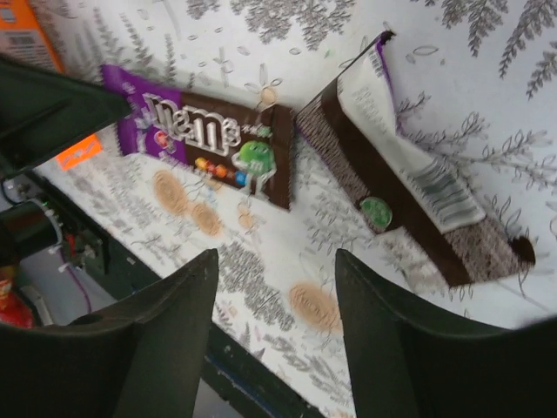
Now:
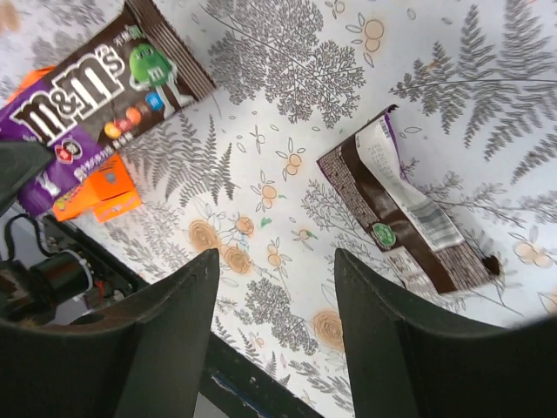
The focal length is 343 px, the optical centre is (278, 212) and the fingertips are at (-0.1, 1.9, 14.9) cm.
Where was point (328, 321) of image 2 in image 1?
[306, 296]
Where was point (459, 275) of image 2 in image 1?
[477, 263]
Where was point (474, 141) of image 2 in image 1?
[514, 67]
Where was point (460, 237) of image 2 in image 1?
[480, 212]
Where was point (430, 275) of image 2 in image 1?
[438, 264]
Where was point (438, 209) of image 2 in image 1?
[449, 173]
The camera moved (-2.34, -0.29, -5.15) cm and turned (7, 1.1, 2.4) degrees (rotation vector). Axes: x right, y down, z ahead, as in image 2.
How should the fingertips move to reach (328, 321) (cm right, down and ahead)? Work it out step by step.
In image 1: (306, 296)
Lens distortion: small
Without the rotation = (306, 296) rotated by (-7, -1.1, -2.4) degrees = (305, 341)
Shift in x = 305 - 328 = -23 px
Pixels from centre = 305 - 278 = 27 px
Depth = (focal length · move right - pixels from centre · move ahead) / shift = (343 · (-2.34) - 27 · (-5.15)) / (-23) = (-802.62 - (-139.05)) / (-23) = -663.57 / (-23) = 28.9 cm
Right of the camera = (x - centre x) · depth / focal length = (328 - 278) · 28.9 / 343 = 4.2 cm
Down from the camera = (y - centre y) · depth / focal length = (321 - 212) · 28.9 / 343 = 9.2 cm
From the fingertips = (right, down, depth) - fingertips = (4.2, 9.2, 28.9) - (-0.1, 1.9, 14.9) = (4.3, 7.3, 14.0) cm
Between the fingers? no
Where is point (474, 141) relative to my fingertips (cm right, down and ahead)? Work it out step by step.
In image 1: (514, 67)
Lens distortion: small
Without the rotation = (514, 67) rotated by (-7, -1.1, -2.4) degrees = (489, 107)
Shift in y = 107 - 141 = -34 px
Pixels from centre = 107 - 212 = -105 px
Depth = (focal length · move down - pixels from centre · move ahead) / shift = (343 · (-0.29) - (-105) · (-5.15)) / (-34) = (-99.47 - 540.75) / (-34) = -640.22 / (-34) = 18.8 cm
Right of the camera ≈ 10.9 cm
Down from the camera ≈ -3.9 cm
From the fingertips = (right, down, depth) - fingertips = (10.9, -3.9, 18.8) - (-0.1, 1.9, 14.9) = (11.0, -5.8, 3.9) cm
Between the fingers? no
